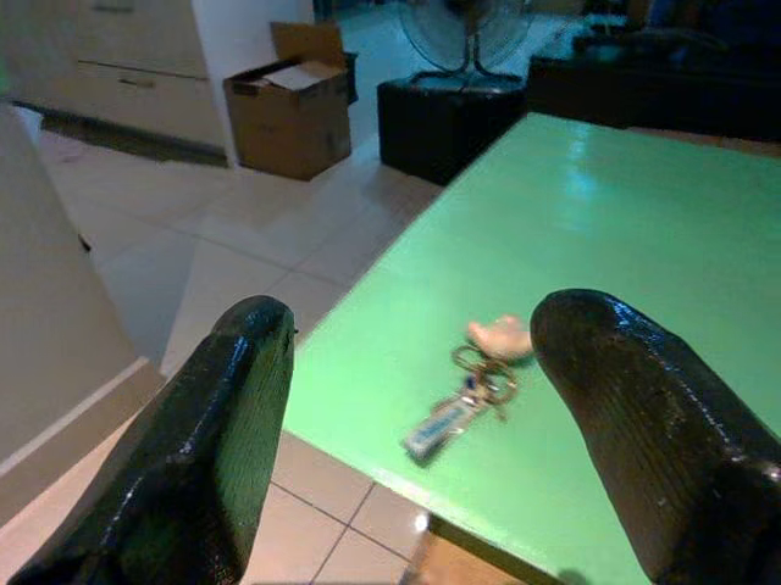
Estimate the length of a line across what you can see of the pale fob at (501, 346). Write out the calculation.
True span ≈ 2.7 cm
Opposite edges: (496, 320), (504, 361)
Span in the image = √((504 − 496)² + (361 − 320)²) = 42 px
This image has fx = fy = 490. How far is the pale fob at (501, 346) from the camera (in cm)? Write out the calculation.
Depth = focal length × true span / span in the image = 490 × 2.7 / 42 = 31.5 cm
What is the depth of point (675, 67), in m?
0.86
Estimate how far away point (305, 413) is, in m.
0.29
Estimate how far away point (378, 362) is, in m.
0.32
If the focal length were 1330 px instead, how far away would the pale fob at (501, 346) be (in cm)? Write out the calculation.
Depth = focal length × true span / span in the image = 1330 × 2.7 / 42 = 85.5 cm
